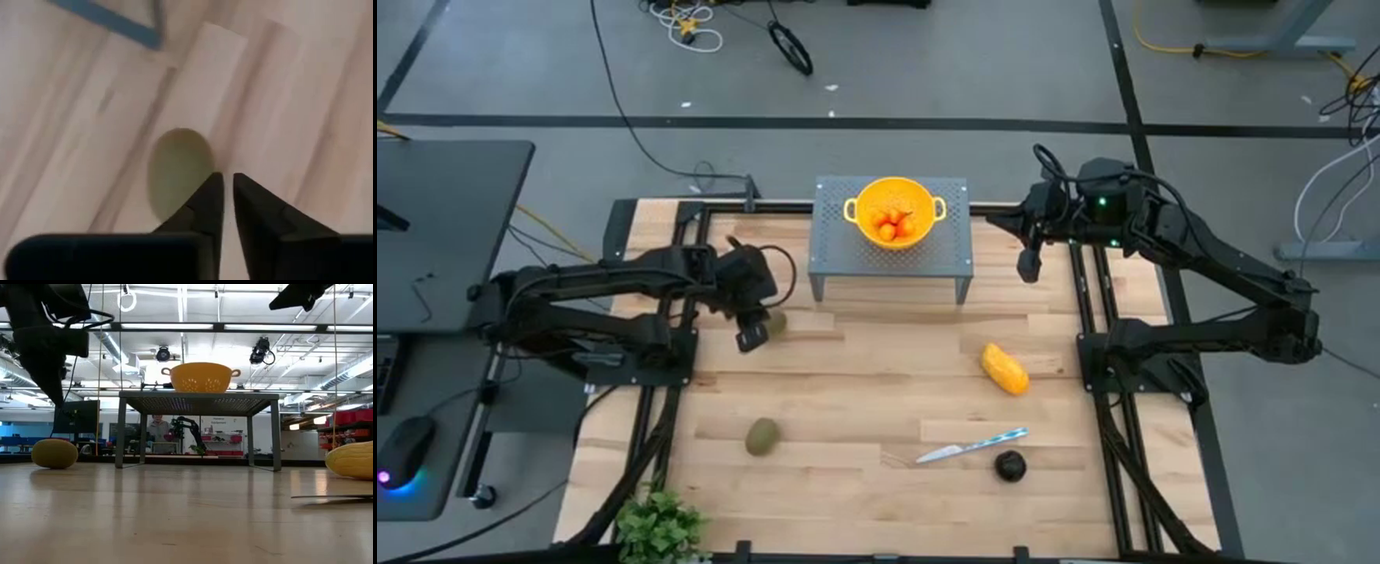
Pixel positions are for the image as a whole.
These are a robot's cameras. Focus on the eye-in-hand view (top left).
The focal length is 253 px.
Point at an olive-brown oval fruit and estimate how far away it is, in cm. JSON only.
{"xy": [177, 175], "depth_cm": 20.7}
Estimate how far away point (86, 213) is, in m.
0.20
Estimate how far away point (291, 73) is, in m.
0.22
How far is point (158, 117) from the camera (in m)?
0.21
